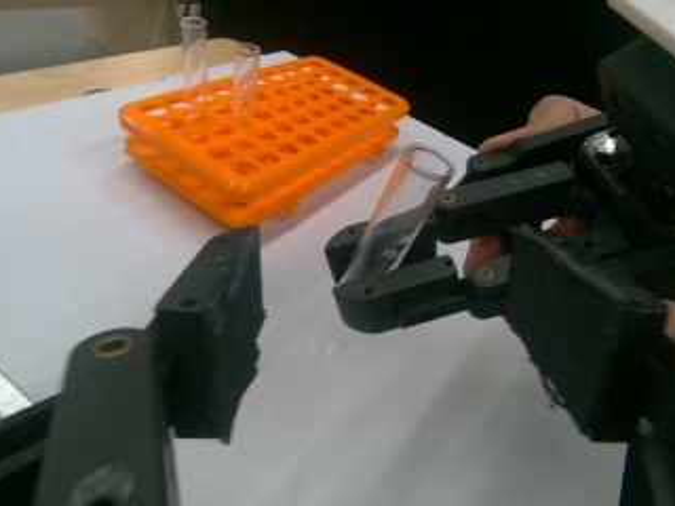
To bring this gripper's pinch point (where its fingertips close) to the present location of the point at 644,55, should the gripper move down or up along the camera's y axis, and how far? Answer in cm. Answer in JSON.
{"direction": "up", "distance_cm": 5.8}

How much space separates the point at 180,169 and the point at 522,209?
0.245m

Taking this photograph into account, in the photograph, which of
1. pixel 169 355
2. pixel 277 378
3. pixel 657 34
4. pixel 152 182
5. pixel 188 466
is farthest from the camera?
pixel 152 182

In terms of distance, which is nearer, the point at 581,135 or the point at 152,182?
the point at 581,135

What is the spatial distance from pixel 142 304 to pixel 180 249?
2.01 inches

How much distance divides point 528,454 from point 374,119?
0.285m

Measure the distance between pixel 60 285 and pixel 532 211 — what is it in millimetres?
249

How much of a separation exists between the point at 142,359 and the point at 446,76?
110.6cm

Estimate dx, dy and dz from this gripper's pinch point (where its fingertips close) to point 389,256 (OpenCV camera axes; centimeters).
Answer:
(0.6, -0.1, 3.5)

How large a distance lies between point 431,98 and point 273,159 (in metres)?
0.876

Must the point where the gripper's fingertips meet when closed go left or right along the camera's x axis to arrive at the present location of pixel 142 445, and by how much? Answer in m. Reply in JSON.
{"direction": "left", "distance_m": 0.034}

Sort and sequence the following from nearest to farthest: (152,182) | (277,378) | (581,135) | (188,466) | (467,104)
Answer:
(581,135), (188,466), (277,378), (152,182), (467,104)

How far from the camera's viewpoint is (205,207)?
1.036ft

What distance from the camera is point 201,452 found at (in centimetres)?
21.1

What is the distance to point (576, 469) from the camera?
0.817 ft

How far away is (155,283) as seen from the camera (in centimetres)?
27.7

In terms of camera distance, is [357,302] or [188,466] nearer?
[357,302]

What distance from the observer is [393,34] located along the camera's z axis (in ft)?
3.658

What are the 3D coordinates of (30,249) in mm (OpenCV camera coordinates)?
(-184, -2, 273)

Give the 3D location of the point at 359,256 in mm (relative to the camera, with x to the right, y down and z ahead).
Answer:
(7, 1, 151)

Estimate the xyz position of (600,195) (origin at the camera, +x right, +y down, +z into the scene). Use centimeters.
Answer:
(8.8, -2.0, 15.3)

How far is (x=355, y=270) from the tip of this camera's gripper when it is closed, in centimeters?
4.0

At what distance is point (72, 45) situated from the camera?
1929 mm

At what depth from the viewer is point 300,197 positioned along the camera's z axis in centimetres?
35.2

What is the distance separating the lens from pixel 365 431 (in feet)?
0.781

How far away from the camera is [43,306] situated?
24.7 centimetres

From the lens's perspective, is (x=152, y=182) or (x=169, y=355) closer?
(x=169, y=355)
